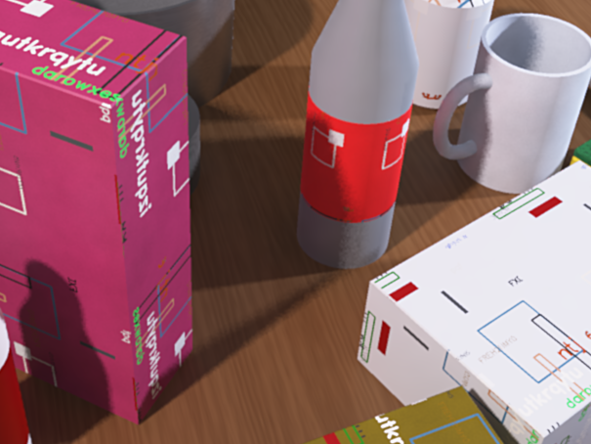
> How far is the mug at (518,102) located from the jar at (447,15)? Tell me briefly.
93 mm
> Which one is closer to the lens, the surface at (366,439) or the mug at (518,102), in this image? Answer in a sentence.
The surface at (366,439) is closest.
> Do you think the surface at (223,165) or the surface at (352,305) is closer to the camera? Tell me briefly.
Looks like the surface at (352,305).
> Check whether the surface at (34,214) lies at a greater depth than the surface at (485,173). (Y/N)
N.
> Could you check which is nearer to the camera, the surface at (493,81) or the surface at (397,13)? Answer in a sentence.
The surface at (397,13) is nearer the lens.
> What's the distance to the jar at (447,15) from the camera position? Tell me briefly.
Somewhere near 667 mm.
